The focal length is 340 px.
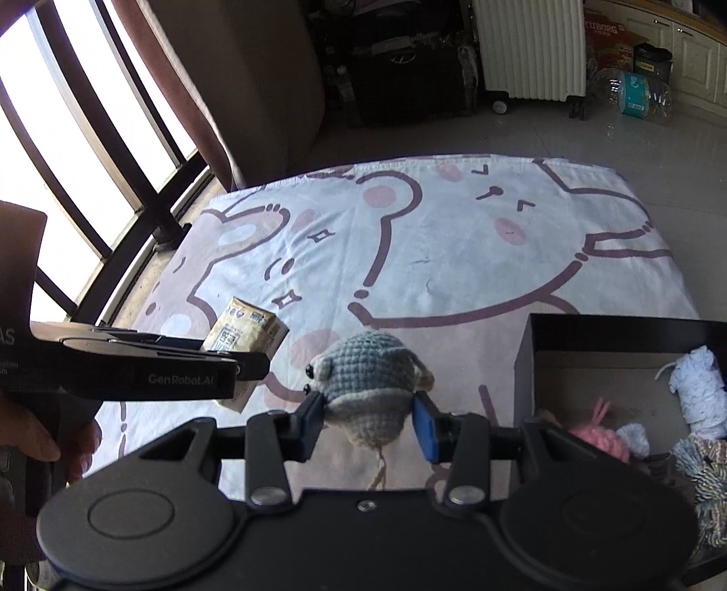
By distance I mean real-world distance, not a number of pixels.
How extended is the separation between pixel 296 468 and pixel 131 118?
774 mm

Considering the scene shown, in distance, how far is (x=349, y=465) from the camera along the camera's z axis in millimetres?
217

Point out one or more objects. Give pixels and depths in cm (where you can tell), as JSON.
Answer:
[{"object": "pink crocheted toy", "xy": [595, 439]}, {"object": "tissue pack", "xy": [246, 334]}, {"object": "grey crocheted toy", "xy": [370, 380], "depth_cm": 12.1}, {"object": "black box", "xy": [527, 359], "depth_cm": 18.2}, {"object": "window railing", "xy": [120, 171]}, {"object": "curtain", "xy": [177, 91], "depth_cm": 41.4}]

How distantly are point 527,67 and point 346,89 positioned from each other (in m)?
0.56

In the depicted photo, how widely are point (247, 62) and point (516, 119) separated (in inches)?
29.69

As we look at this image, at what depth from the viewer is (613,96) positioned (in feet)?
2.52

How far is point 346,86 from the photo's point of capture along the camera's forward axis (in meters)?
0.85

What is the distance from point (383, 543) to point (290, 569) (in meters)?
0.02

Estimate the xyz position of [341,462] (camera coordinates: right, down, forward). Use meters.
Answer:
(-0.021, 0.101, 0.219)

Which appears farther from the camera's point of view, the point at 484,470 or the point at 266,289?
the point at 266,289

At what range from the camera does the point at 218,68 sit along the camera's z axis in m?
0.46

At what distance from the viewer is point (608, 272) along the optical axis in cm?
26.2

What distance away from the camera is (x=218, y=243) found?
420 mm

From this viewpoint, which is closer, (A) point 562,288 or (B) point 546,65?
(A) point 562,288

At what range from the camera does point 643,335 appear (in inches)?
6.89

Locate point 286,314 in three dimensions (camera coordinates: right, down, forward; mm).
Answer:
(-80, -2, 312)

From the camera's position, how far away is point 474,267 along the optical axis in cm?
30.0

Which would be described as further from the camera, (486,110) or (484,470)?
(486,110)
